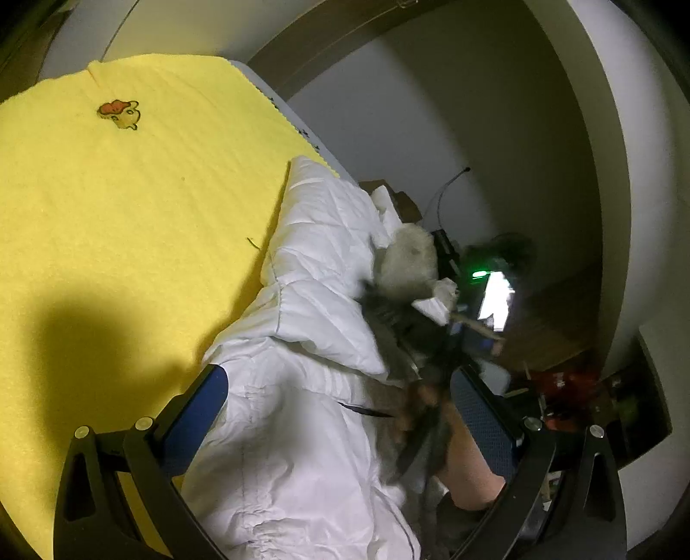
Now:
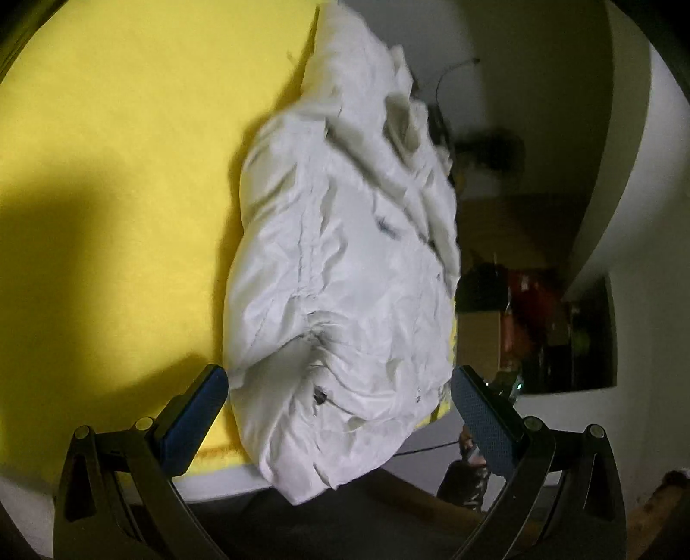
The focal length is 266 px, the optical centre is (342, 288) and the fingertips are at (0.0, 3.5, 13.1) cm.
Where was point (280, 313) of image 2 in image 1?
[225, 524]
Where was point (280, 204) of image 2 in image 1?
[216, 440]
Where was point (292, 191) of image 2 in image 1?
[226, 427]
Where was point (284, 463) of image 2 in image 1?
out of view
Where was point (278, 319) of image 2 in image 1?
[224, 529]
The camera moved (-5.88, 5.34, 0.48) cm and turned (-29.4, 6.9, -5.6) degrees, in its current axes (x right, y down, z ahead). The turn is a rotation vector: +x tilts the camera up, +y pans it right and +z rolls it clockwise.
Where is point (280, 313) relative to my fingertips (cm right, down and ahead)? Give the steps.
In image 1: (225, 524)
Lens distortion: too large to triangulate
Depth by eye ≈ 13.9 cm
Right of the camera = (x - centre x) * depth / focal length = (280 - 342) * 13.9 / 266 = -3.2 cm
Down from the camera = (y - centre y) * depth / focal length = (313 - 288) * 13.9 / 266 = 1.3 cm
Offset = (right, down, depth) - fingertips = (-3.2, 1.3, 13.9) - (0.0, 3.5, 13.1) = (-3.2, -2.2, 0.8) cm
If I closed now, would that point be between the fingertips? no
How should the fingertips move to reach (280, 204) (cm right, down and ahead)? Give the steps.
In image 1: (216, 440)
Lens distortion: too large to triangulate
Depth by eye ≈ 12.7 cm
Right of the camera ≈ -3.1 cm
Down from the camera ≈ -4.2 cm
Offset = (right, down, depth) - fingertips = (-3.1, -4.2, 12.7) - (0.0, 3.5, 13.1) = (-3.1, -7.7, -0.4) cm
If I closed now, would that point be between the fingertips? no
